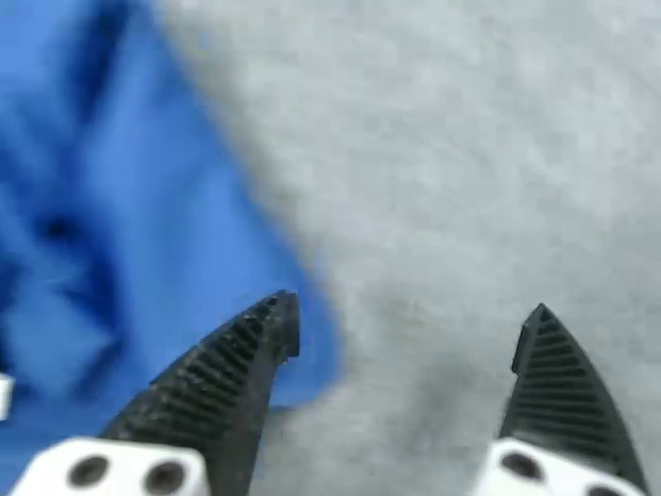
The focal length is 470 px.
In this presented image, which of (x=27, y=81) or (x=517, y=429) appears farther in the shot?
(x=27, y=81)

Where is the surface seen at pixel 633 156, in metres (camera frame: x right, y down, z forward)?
(0.106, -0.029, 0.162)

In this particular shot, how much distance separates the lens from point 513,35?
158 millimetres

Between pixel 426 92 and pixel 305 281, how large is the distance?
0.078 metres

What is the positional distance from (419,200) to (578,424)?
9.5 cm

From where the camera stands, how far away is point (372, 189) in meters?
0.165

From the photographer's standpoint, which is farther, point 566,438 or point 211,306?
point 211,306

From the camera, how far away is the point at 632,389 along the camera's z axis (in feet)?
0.561

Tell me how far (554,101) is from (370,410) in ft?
0.415

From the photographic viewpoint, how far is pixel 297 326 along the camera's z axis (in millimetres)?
128

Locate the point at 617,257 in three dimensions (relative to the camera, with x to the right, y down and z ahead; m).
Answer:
(0.102, 0.005, 0.166)

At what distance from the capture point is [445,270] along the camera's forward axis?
16.7 cm

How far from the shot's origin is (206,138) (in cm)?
16.3

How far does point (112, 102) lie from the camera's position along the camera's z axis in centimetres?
16.2

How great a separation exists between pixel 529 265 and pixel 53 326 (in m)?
0.171

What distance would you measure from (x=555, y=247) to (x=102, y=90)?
0.546 feet

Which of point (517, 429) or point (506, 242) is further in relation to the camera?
point (506, 242)

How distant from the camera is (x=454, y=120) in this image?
161mm

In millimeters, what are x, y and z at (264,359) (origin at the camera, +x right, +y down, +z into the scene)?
(-14, 27, 110)

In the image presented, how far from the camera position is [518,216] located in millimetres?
165

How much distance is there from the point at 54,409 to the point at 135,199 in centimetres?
8.5
